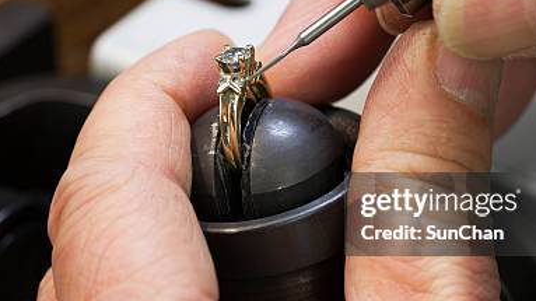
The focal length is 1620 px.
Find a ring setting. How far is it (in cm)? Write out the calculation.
Position in the image: (237, 97)
Edge pixels: (231, 165), (244, 46)
Size in the image = √((244 − 231)² + (165 − 46)²) = 120 px
Actual size ≈ 1.8 cm
Distance from the camera = focal length × actual size ÷ size in the image = 1620 × 1.8 ÷ 120 = 24.3 cm
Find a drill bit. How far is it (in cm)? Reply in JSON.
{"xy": [315, 30], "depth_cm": 24.3}
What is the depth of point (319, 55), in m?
0.269
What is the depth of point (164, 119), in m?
0.240
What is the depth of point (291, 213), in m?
0.229
